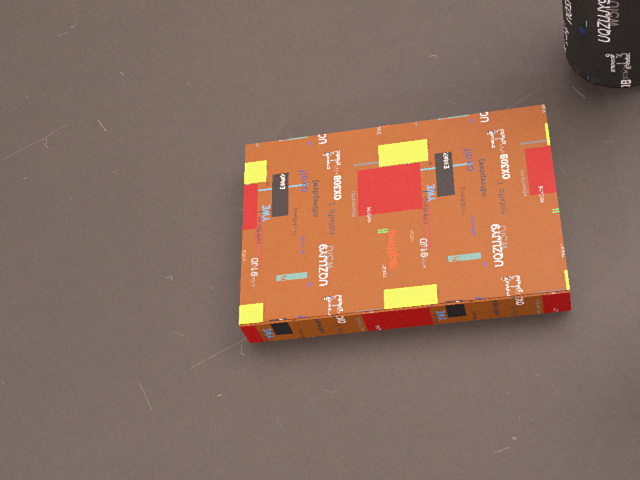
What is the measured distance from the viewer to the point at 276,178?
26.00 inches

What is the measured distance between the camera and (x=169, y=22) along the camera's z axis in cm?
77.5

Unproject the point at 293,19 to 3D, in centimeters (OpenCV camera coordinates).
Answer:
(-1.8, -14.7, 75.2)

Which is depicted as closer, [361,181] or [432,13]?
[361,181]

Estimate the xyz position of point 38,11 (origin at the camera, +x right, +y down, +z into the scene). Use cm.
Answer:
(-20.2, -16.4, 81.0)

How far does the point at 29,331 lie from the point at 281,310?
0.163 meters

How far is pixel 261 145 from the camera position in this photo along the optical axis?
675mm

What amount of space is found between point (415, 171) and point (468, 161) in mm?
30

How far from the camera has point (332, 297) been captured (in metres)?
0.611

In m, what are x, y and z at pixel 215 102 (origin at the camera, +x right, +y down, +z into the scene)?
(-0.068, -0.089, 0.730)

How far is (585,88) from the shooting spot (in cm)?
67.2

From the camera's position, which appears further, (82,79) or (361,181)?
(82,79)

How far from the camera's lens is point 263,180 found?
662mm

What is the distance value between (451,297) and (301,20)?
0.814ft

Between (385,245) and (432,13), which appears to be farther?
(432,13)

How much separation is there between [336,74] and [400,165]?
10.3 centimetres

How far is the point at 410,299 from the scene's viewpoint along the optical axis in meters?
0.600

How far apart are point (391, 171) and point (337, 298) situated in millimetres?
85

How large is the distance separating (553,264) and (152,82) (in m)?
0.306

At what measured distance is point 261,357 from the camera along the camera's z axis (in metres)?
0.627

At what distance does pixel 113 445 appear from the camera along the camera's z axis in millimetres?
620
